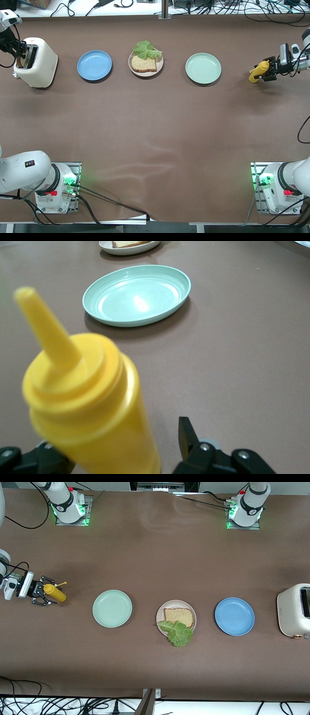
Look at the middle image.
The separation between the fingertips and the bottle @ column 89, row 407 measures 4.2 inches.
